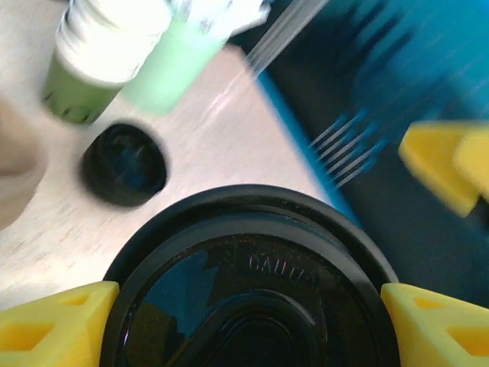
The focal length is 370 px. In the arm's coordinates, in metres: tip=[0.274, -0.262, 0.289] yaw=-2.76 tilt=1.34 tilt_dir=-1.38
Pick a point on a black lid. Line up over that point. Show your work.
Black lid: at (249, 300)
Where the gripper would land: (249, 302)
Error right in the picture ≈ -0.006 m
Error up in the picture ≈ -0.003 m
Picture right, in the arm's axes = (cos(yaw), sin(yaw)) = (cos(-2.76), sin(-2.76)) = (-0.928, -0.372)
Picture up, in the arm's axes = (-sin(yaw), cos(yaw)) = (0.372, -0.928)
Move = error right × picture right + error up × picture up = -0.006 × (-0.928, -0.372) + (-0.003) × (0.372, -0.928) = (0.004, 0.005) m
Goal = tip + move = (0.274, -0.262) + (0.004, 0.005) = (0.278, -0.257) m
Length of the move = √(0.004² + 0.005²) = 0.006 m
Already lined up (within 0.02 m)? 0.006 < 0.02, so yes
